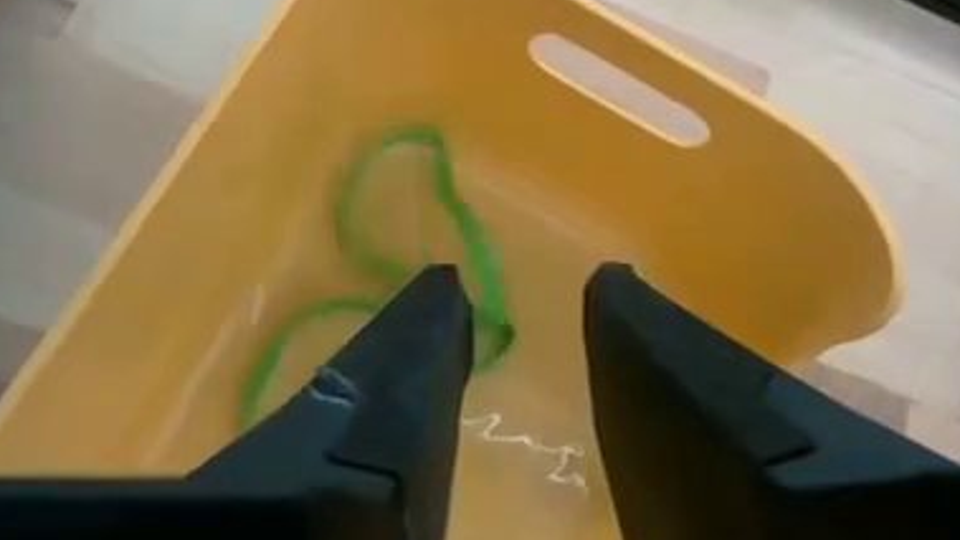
the yellow-orange basket at (766,199) left or right of hand = Right
the yellow-orange basket at (766,199) forward separation from fingertips along the gripper's axis = 3 inches
